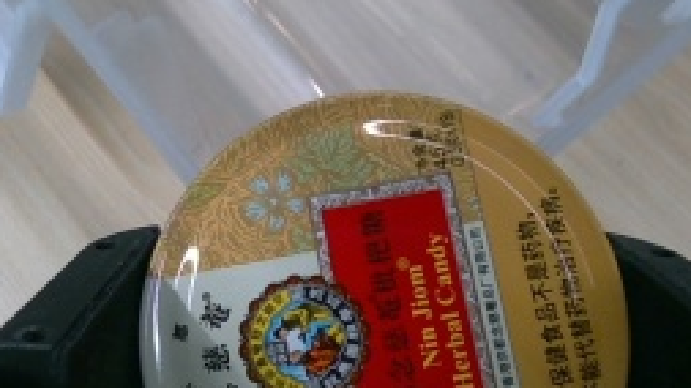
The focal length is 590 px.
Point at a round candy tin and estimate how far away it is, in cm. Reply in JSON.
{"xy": [383, 334], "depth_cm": 7.9}
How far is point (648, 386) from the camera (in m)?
0.081
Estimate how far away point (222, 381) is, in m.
0.079
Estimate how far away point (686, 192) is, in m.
0.257
